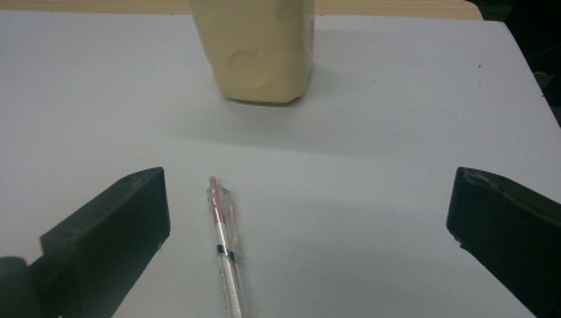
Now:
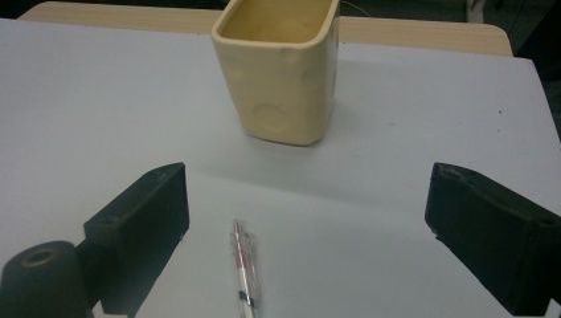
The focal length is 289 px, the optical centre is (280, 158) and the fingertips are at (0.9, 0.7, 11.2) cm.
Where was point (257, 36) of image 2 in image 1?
out of view
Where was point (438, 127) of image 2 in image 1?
[421, 83]
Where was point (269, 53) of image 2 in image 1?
out of view
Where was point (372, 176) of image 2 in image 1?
[357, 130]
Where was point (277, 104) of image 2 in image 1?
[253, 49]
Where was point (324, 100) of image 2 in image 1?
[303, 48]
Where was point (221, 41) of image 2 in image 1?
out of view
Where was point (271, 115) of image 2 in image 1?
[248, 66]
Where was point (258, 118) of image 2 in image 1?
[235, 72]
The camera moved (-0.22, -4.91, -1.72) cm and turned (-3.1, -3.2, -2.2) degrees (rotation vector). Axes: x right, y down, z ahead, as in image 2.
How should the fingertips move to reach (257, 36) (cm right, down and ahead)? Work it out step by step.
Match in image 1: out of view, so can't triangulate
Estimated depth ~ 25.2 cm
Right of the camera = (x - centre x) * depth / focal length = (257 - 280) * 25.2 / 289 = -2.0 cm
Down from the camera = (y - centre y) * depth / focal length = (36 - 158) * 25.2 / 289 = -10.6 cm
From the fingertips = (right, down, depth) - fingertips = (-2.0, -10.6, 25.2) - (0.9, 0.7, 11.2) = (-2.9, -11.3, 14.0) cm
Would closing now pinch that exact spot? no
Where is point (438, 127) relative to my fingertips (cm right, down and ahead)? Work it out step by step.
Match in image 1: (421, 83)
Lens distortion: small
Corrected for the turn = (421, 83) rotated by (3.1, 3.2, 2.2) degrees = (447, 70)
Disparity in y = 70 - 127 = -57 px
Pixels from centre = 70 - 158 = -88 px
Depth = (focal length * move down - pixels from centre * move ahead) / disparity = (289 * (-4.91) - (-88) * (-1.72)) / (-57) = (-1418.99 - 151.36) / (-57) = -1570.35 / (-57) = 27.5 cm
Right of the camera ~ 15.2 cm
Down from the camera ~ -2.9 cm
From the fingertips = (right, down, depth) - fingertips = (15.2, -2.9, 27.5) - (0.9, 0.7, 11.2) = (14.3, -3.6, 16.3) cm
Would closing now pinch that exact spot? no
